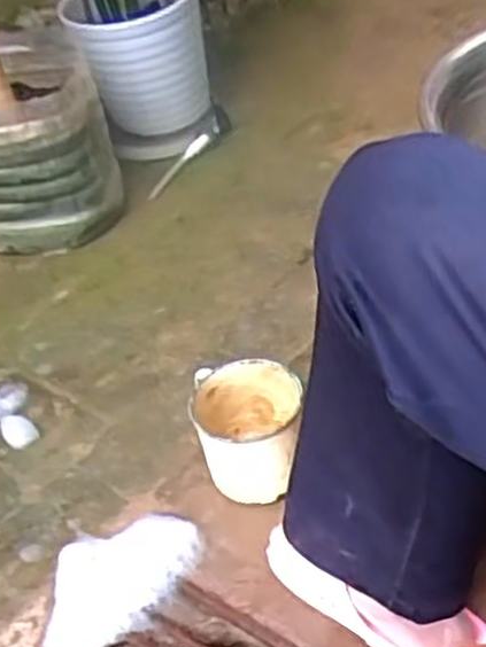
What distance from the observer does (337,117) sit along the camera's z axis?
1441 mm

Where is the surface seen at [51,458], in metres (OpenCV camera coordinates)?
(-0.213, 0.154, 0.977)

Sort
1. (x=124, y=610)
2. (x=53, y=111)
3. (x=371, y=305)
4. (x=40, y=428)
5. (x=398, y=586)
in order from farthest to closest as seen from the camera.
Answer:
(x=53, y=111)
(x=40, y=428)
(x=124, y=610)
(x=398, y=586)
(x=371, y=305)

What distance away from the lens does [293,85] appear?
5.029 feet

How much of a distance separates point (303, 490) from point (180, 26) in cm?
90.1

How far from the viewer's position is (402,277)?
1.396 feet

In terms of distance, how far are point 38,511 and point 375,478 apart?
1.580 feet

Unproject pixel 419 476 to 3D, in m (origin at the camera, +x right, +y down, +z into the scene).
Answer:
(0.111, 0.096, 0.523)

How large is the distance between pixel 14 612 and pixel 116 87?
82.0cm

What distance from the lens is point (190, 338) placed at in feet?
3.56

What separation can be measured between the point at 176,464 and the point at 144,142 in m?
0.65

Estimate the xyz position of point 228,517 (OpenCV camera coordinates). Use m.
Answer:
(-0.016, 0.200, 0.866)

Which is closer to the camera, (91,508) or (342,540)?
(342,540)

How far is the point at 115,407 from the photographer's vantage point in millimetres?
1019

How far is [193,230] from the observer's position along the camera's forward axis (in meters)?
1.27

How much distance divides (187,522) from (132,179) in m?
0.65

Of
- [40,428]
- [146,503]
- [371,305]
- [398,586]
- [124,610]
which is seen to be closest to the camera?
[371,305]

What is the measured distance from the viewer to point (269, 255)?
121.4 cm

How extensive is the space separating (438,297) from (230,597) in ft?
1.58

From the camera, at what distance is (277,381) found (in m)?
0.91

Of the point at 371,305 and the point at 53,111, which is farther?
the point at 53,111

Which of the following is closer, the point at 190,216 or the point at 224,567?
the point at 224,567

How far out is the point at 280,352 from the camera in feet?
3.44
